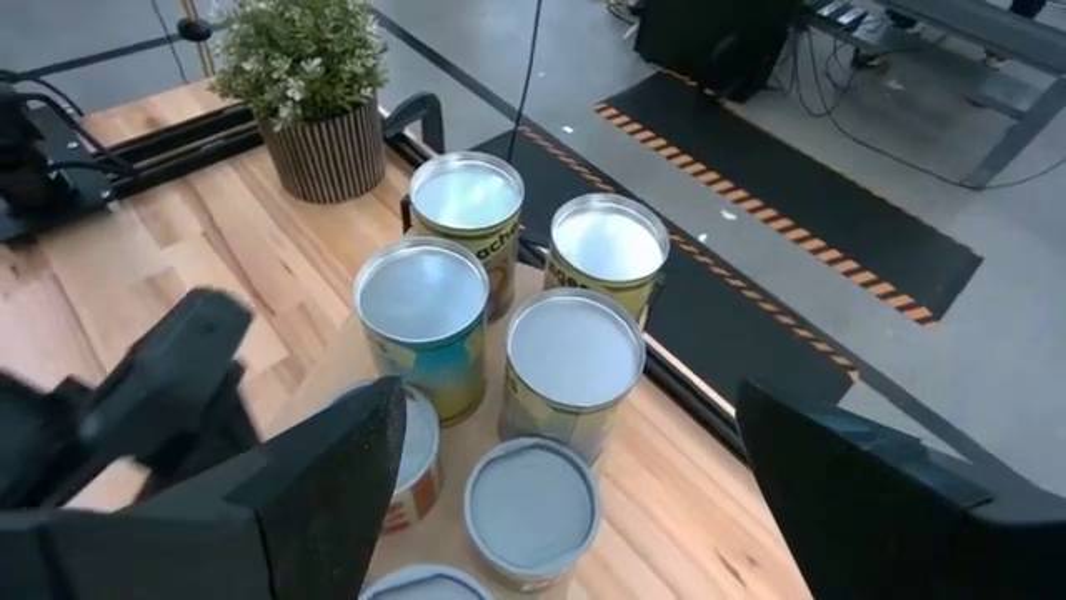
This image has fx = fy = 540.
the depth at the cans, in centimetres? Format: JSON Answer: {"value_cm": 26.1}
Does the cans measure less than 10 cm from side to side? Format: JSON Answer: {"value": true}
